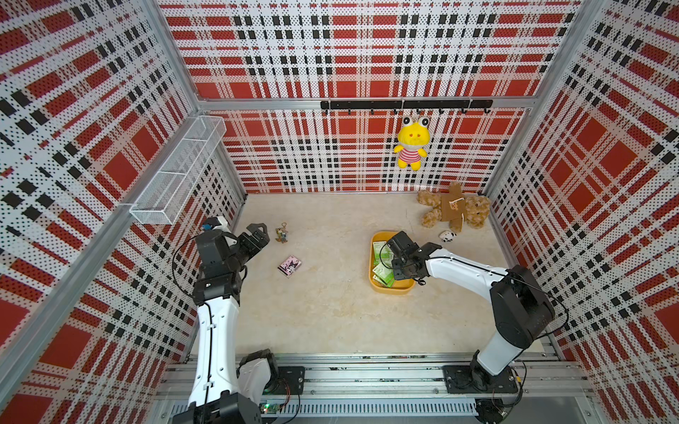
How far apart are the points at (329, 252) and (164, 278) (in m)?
0.536
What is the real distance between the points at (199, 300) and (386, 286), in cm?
59.1
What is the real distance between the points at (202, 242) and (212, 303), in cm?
13.0
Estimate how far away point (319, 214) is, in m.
1.165
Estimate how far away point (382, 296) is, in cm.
92.2
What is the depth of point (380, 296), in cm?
92.4
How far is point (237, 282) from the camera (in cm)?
55.4
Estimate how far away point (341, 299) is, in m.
0.912
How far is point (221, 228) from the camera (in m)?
0.668
